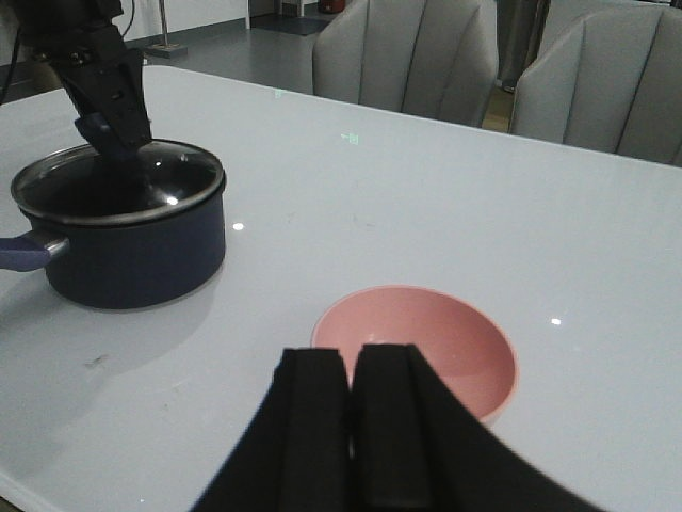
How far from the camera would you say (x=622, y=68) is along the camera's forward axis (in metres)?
1.167

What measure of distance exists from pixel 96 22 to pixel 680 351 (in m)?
0.527

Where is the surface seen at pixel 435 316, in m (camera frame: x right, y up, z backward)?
(0.075, -0.056, -0.403)

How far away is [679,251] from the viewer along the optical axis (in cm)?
58.4

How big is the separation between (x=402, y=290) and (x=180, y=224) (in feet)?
0.607

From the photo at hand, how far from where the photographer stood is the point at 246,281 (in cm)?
49.7

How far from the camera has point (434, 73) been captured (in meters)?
1.352

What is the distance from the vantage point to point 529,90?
116.5 cm

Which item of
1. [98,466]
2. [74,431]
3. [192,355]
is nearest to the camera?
[98,466]

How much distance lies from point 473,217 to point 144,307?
0.381m

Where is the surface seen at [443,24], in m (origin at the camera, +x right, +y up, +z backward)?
(0.264, 0.548, -1.319)

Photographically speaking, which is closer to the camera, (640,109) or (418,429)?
(418,429)

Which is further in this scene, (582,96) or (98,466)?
(582,96)

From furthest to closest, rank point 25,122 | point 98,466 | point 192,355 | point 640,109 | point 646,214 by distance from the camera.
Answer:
point 640,109, point 25,122, point 646,214, point 192,355, point 98,466

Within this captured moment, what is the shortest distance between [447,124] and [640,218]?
35.9cm

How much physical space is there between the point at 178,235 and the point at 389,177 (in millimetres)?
355

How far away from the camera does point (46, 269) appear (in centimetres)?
44.3

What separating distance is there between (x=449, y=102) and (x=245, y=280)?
0.980m

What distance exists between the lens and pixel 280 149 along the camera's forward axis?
77.6 centimetres

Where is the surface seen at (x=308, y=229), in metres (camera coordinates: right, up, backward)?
(-0.033, 0.015, -0.582)

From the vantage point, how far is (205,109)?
2.968 ft

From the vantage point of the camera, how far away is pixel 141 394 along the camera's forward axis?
37.7 centimetres

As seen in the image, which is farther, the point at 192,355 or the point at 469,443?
the point at 192,355
